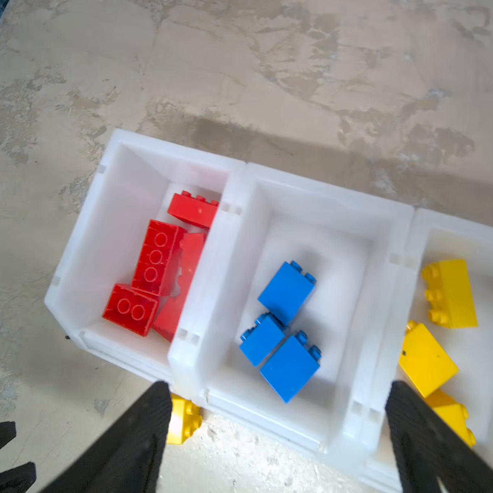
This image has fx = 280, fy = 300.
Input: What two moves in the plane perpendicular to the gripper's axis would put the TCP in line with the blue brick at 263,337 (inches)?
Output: To line the gripper up with the blue brick at 263,337 in its own frame, it should move 0.4 inches to the left and 2.6 inches down.
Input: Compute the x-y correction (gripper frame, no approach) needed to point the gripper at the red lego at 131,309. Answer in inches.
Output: The in-plane displacement from the gripper axis to the red lego at 131,309 amounts to 5.3 inches to the left and 3.2 inches down.
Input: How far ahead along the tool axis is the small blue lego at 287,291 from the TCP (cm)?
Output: The small blue lego at 287,291: 12.4 centimetres.
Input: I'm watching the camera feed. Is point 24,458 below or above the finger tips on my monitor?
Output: Point 24,458 appears below the finger tips in the picture.
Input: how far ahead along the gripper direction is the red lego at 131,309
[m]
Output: Roughly 0.146 metres ahead of the tips.
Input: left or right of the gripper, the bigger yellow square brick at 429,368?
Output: Should be right.
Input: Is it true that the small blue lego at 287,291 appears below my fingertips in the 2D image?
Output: No.
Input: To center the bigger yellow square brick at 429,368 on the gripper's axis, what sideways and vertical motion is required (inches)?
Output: The sideways and vertical offset from the gripper's axis to the bigger yellow square brick at 429,368 is 4.4 inches to the right and 3.2 inches down.
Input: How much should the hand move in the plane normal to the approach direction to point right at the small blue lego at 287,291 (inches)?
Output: Aligning the claw with the small blue lego at 287,291 in gripper coordinates takes 0.4 inches to the right and 1.9 inches down.
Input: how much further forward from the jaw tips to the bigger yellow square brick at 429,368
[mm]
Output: Approx. 79 millimetres.
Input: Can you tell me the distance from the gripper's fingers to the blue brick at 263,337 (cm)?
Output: That's about 11.7 centimetres.
